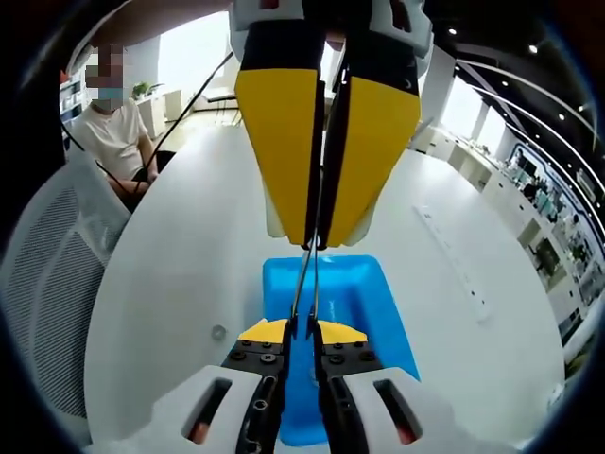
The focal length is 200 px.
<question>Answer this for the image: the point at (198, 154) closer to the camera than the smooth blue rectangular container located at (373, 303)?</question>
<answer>no</answer>
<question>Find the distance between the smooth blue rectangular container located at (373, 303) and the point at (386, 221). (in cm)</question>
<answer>19.3 cm</answer>
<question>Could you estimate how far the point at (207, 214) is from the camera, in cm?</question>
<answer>28.8 cm</answer>
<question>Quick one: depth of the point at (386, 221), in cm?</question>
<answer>34.7 cm</answer>
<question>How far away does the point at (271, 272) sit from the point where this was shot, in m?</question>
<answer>0.182 m</answer>
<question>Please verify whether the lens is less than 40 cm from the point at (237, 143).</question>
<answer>no</answer>
